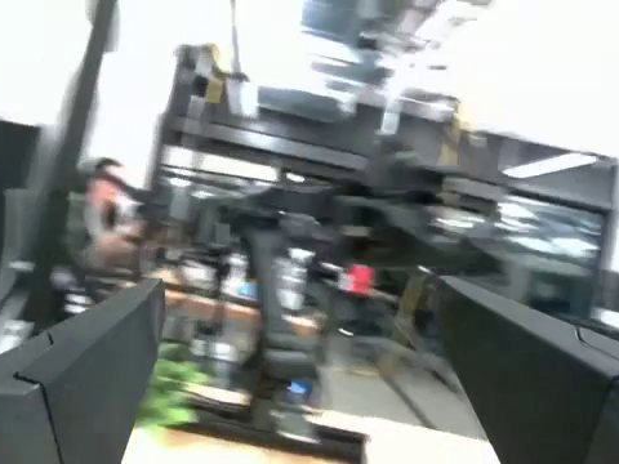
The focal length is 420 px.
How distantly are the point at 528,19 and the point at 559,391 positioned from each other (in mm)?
4213

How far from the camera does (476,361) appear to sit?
93mm

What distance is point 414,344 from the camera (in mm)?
4457

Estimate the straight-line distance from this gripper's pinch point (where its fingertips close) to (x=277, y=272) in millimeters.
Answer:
592

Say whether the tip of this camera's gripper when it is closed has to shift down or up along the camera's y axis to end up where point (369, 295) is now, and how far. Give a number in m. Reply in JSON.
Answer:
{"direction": "down", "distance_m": 0.640}

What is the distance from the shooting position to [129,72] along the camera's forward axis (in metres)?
3.180

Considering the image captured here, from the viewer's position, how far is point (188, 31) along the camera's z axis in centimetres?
329.8

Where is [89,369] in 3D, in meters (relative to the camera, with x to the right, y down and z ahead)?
(-0.037, 0.023, 0.067)

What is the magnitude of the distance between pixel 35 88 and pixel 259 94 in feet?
6.523

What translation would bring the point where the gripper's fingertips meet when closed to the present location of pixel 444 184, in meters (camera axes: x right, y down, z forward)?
(0.141, -0.067, 0.345)

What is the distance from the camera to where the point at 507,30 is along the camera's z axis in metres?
3.588

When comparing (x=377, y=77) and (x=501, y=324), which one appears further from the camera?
(x=377, y=77)

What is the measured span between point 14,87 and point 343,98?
294.4cm

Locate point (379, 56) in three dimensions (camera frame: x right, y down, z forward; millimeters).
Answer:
(616, -1572, 3784)

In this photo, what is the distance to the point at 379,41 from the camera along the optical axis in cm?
367.6

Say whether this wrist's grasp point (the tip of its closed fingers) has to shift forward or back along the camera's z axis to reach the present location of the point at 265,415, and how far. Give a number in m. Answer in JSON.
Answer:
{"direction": "forward", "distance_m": 0.510}

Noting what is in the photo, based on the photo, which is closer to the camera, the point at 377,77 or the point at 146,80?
the point at 146,80

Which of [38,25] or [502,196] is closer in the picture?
[38,25]

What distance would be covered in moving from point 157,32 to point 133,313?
3.736m

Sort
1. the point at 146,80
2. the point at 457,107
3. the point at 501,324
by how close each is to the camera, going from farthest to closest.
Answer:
the point at 457,107
the point at 146,80
the point at 501,324

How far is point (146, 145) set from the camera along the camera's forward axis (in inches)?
127.27

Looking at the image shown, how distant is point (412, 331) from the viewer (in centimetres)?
442.7

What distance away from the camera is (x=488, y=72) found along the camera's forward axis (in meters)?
3.917

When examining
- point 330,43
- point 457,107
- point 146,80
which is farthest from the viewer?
point 457,107

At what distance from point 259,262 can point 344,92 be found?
3.670m

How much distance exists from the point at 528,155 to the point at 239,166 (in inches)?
115.64

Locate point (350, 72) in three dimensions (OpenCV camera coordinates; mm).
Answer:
(365, -1473, 3902)
